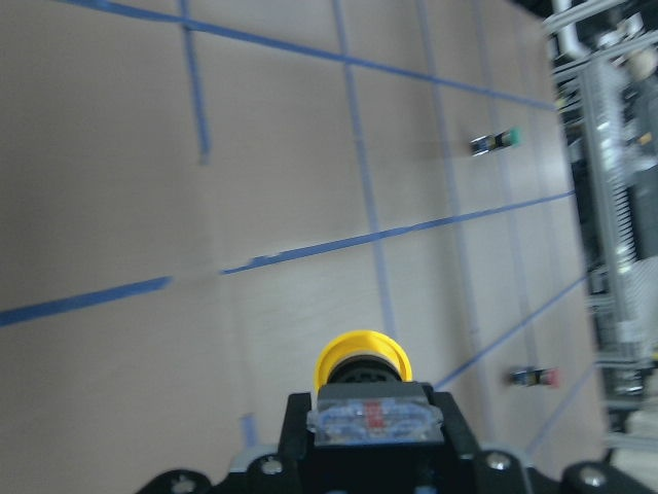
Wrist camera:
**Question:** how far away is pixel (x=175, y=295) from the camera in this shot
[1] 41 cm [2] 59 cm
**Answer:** 1

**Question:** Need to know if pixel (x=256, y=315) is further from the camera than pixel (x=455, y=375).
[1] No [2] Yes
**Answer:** 1

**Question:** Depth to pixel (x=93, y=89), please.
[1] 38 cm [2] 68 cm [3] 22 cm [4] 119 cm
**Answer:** 1

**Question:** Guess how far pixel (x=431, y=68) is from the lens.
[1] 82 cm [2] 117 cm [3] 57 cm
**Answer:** 1

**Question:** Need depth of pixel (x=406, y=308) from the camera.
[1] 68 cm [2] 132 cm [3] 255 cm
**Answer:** 1

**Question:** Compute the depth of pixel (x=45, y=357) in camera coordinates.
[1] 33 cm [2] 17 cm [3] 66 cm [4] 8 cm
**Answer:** 1

